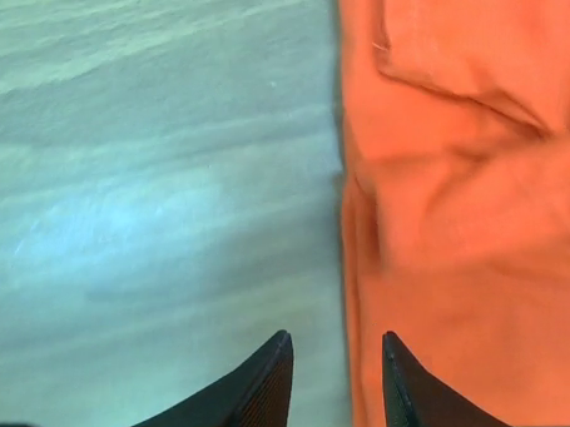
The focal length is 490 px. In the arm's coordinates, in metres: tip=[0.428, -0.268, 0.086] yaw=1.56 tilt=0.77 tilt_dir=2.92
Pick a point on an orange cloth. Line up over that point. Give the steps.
Orange cloth: at (548, 128)
Where the gripper would land: (310, 306)
Gap right in the picture: about 0.104 m
Gap up in the picture: about 0.076 m
Picture right, in the arm's axes = (cos(yaw), sin(yaw)) = (cos(1.56), sin(1.56)) = (0.011, 1.000)
Picture up, in the arm's axes = (-sin(yaw), cos(yaw)) = (-1.000, 0.011)
Move = gap right * picture right + gap up * picture up = 0.104 * (0.011, 1.000) + 0.076 * (-1.000, 0.011) = (-0.075, 0.105) m
New position = tip + move = (0.428, -0.268) + (-0.075, 0.105) = (0.353, -0.163) m
Length of the move = sqrt((-0.075)^2 + 0.105^2) = 0.129 m
Already lined up (within 0.02 m)? 0.129 >= 0.02, so no
